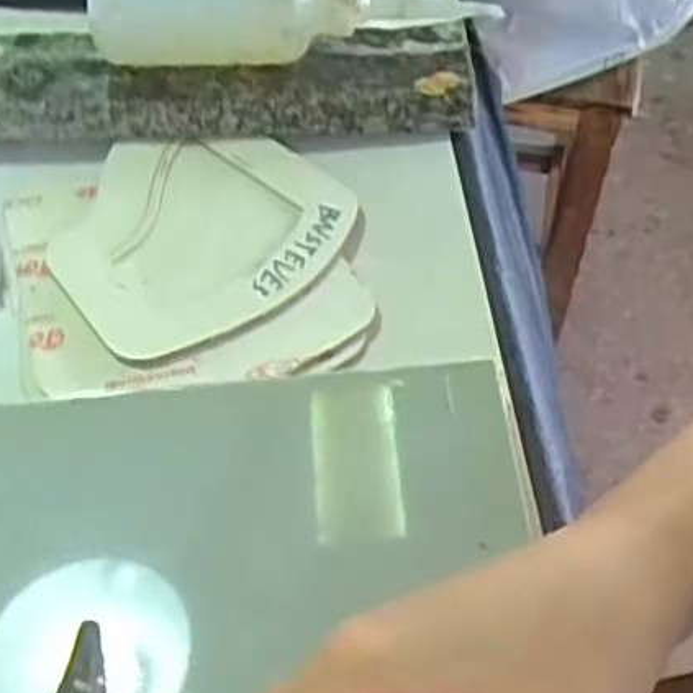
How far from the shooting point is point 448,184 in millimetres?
463

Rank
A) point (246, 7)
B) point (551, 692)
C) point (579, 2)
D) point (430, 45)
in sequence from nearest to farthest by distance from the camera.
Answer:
point (551, 692) → point (246, 7) → point (430, 45) → point (579, 2)

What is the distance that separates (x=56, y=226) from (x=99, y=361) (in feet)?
0.272

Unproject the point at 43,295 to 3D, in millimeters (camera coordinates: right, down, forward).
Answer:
(-125, -21, 414)

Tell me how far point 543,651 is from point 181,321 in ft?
0.725

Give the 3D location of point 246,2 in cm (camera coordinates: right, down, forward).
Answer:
(-4.4, -15.2, 44.4)

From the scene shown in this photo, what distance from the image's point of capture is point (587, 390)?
1287 mm

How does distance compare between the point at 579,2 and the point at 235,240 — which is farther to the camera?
the point at 579,2

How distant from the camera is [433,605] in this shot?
0.231 meters

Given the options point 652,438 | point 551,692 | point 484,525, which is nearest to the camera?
point 551,692

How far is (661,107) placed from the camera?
68.70 inches

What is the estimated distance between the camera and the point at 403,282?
42.0 centimetres

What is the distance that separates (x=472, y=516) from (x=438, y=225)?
16.7cm

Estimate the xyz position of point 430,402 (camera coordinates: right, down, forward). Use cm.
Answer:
(2.9, 1.9, 35.0)

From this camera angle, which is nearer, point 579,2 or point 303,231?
point 303,231

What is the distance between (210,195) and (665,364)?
3.257 ft

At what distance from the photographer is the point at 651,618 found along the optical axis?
0.743 ft

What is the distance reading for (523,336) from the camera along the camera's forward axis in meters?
0.401

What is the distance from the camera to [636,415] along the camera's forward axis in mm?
1263

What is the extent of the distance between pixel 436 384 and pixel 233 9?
206 mm

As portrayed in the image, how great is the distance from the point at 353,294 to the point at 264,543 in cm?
13.1

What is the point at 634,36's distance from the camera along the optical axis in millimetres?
886

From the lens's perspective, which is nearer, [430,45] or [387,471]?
[387,471]
